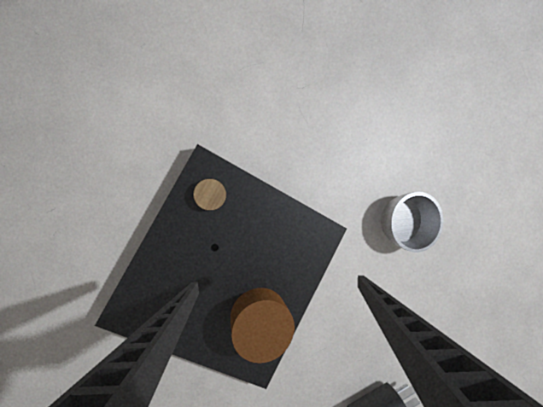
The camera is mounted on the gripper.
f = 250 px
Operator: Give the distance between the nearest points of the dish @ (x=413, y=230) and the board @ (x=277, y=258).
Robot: 0.04 m
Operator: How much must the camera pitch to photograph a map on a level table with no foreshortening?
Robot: 12 degrees
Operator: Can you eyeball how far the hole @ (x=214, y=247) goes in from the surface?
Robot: 0.01 m
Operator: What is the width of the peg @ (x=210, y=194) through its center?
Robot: 0.02 m
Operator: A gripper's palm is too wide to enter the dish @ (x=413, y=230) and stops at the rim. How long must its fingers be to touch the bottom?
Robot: 0.02 m
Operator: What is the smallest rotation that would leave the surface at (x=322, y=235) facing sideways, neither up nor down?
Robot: 90 degrees
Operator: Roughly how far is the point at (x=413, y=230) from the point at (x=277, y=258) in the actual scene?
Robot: 0.15 m
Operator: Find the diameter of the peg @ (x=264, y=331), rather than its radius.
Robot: 0.05 m
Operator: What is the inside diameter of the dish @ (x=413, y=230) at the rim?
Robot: 0.05 m
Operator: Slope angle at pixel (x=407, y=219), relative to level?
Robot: 0 degrees
